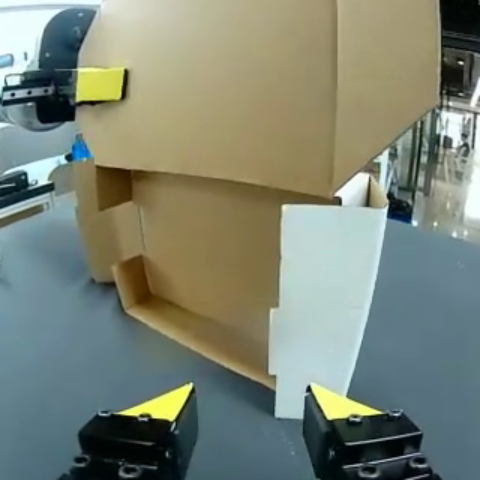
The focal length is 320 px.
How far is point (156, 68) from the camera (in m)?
0.141
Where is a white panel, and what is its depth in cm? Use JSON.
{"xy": [326, 293], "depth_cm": 13.0}
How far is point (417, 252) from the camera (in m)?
0.408
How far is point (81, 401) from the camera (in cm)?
17.8
